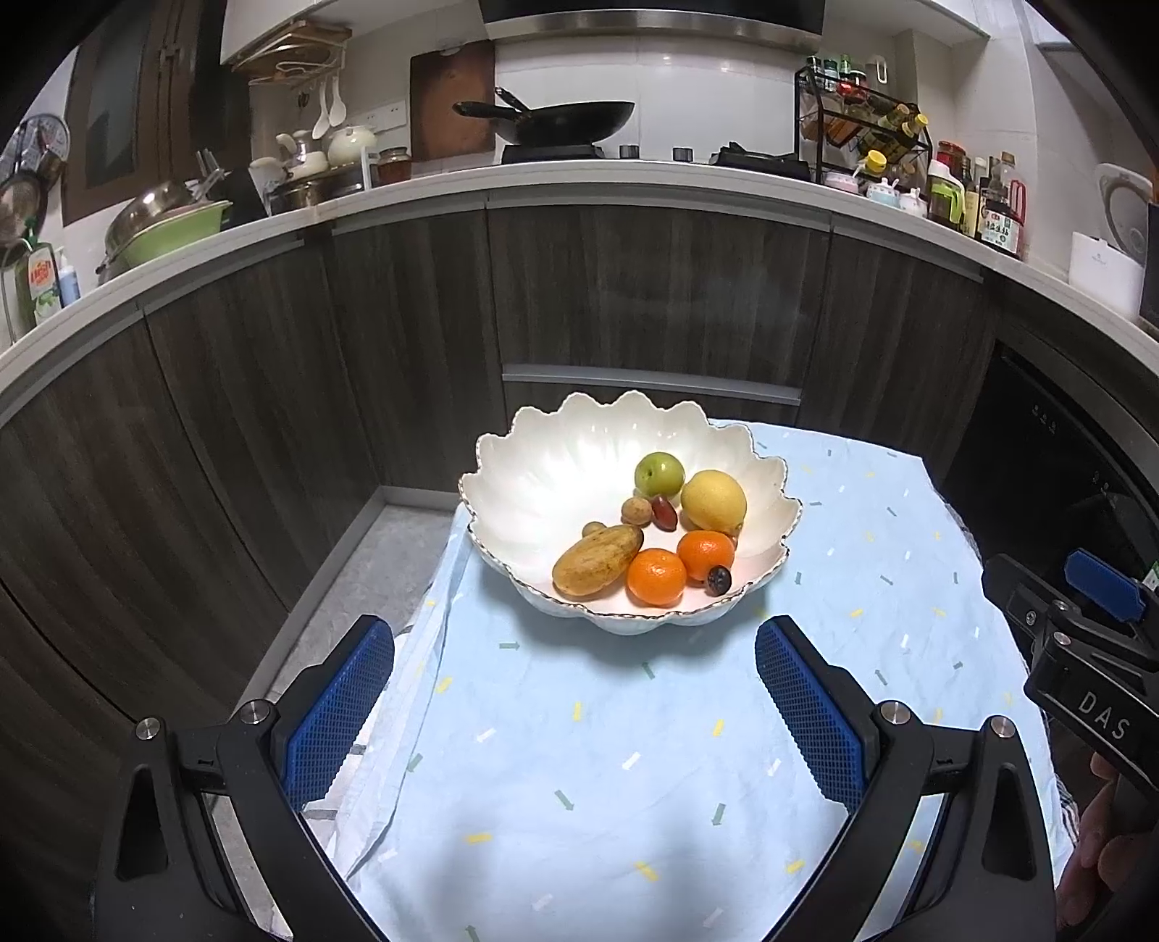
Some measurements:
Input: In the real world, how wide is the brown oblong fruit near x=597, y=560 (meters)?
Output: The width of the brown oblong fruit near x=597, y=560 is 0.039 m.
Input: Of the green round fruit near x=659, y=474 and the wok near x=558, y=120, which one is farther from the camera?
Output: Of the pair the wok near x=558, y=120 and the green round fruit near x=659, y=474, the one farther out is the wok.
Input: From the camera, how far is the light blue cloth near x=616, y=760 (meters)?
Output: The camera sees the light blue cloth near x=616, y=760 at a depth of 0.245 m.
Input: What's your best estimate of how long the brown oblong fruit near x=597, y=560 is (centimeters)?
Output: The estimate for the length of the brown oblong fruit near x=597, y=560 is 7.7 cm.
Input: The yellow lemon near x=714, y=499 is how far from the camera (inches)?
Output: The yellow lemon near x=714, y=499 sits 14.5 in from the camera.
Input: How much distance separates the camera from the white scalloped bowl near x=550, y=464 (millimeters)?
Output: The camera is separated from the white scalloped bowl near x=550, y=464 by 448 mm.
